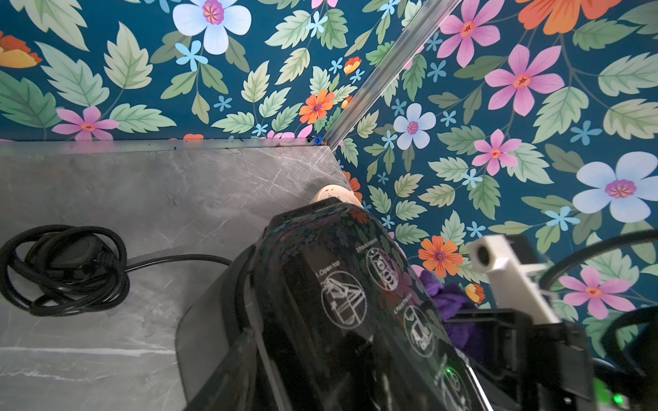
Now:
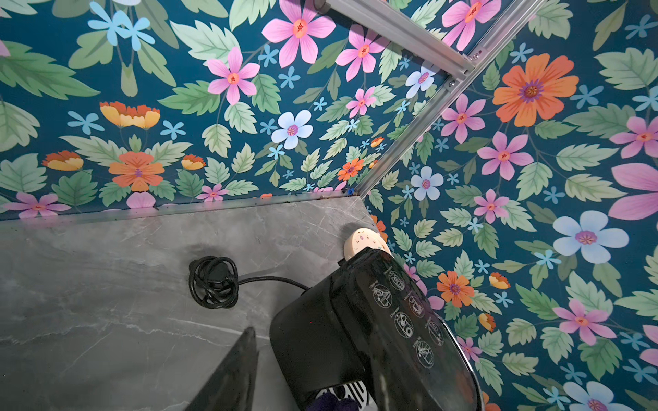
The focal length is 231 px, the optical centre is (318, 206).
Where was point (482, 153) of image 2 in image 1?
[491, 79]
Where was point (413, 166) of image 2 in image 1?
[398, 105]
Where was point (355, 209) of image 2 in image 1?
[323, 162]
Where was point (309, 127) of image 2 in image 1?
[245, 14]
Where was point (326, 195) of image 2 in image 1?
[285, 142]
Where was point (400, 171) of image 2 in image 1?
[380, 112]
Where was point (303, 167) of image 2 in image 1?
[246, 95]
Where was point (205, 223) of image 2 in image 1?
[70, 173]
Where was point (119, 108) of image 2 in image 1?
out of view
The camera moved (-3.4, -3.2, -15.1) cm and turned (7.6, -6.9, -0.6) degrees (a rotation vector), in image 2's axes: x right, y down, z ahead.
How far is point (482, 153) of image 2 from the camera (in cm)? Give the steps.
Match in image 1: (491, 79)
Lens distortion: small, but non-square pixels can throw off triangulation
Estimated depth ≈ 52.1 cm
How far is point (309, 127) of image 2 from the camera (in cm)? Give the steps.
Match in image 1: (245, 14)
Lens distortion: small, but non-square pixels can throw off triangulation
Estimated depth ≈ 46.6 cm
